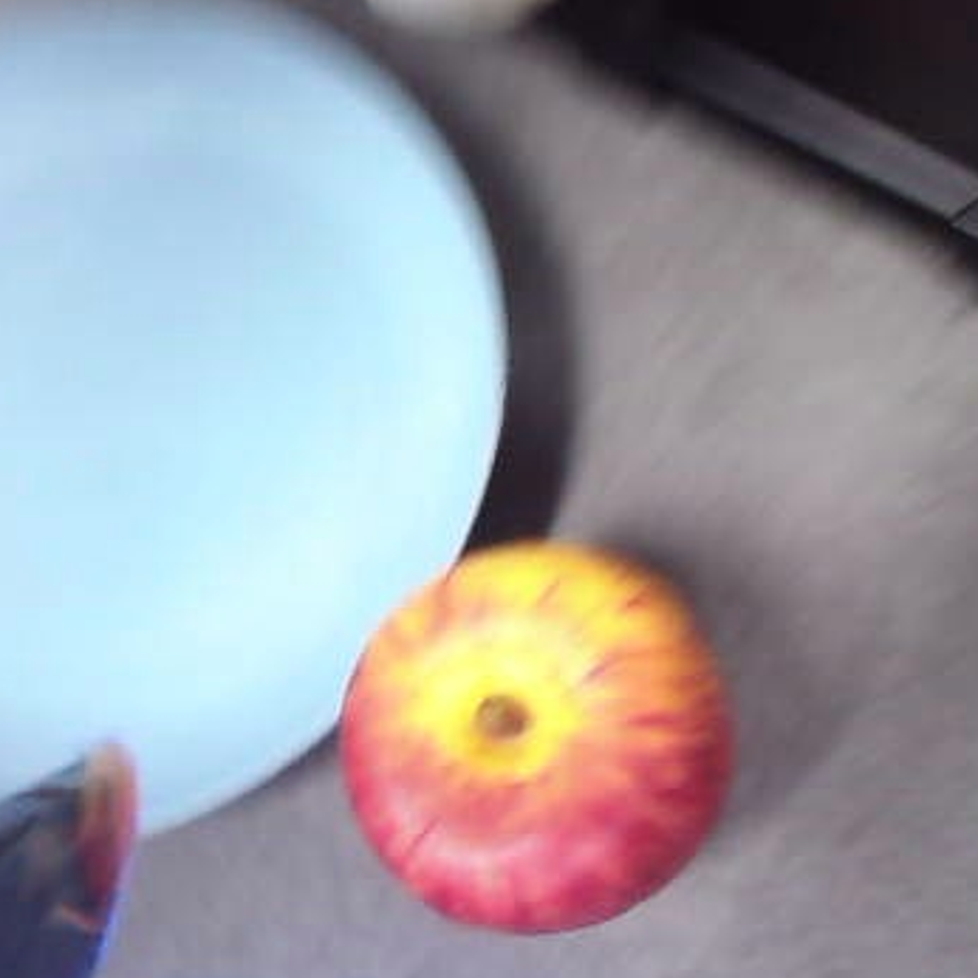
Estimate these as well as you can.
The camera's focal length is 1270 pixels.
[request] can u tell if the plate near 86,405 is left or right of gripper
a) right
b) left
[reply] b)
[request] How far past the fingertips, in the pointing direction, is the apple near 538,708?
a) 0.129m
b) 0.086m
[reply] b)
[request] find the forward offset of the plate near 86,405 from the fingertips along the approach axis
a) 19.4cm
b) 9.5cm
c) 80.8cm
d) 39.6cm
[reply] a)
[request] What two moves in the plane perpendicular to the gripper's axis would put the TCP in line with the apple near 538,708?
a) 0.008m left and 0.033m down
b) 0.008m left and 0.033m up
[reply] a)
